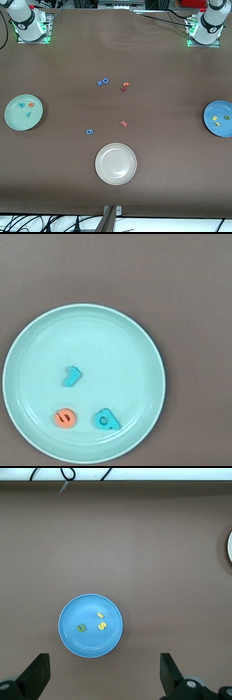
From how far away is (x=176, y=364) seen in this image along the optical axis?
1.865 ft

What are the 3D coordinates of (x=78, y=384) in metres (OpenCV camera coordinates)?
(-0.048, 0.044, 0.568)

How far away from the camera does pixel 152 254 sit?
0.553m

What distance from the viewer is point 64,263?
55.6 cm

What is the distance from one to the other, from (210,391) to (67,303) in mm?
212

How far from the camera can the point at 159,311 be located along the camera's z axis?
0.561m

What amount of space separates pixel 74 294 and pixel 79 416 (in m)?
0.154

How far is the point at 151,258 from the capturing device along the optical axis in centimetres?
55.4

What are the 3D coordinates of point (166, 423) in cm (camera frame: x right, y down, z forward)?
(6.5, 9.5, 57.8)

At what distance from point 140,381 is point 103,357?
0.056m

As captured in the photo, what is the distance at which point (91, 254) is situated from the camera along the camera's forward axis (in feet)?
1.818

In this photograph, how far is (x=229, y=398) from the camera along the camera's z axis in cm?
57.3

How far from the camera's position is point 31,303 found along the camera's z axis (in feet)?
1.845

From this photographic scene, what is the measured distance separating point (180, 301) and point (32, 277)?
185mm

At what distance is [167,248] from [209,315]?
9.7 centimetres

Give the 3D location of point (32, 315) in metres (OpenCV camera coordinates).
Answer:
(-0.104, -0.042, 0.564)

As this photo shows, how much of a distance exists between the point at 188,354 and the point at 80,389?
0.143m

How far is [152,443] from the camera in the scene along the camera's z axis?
0.581 m
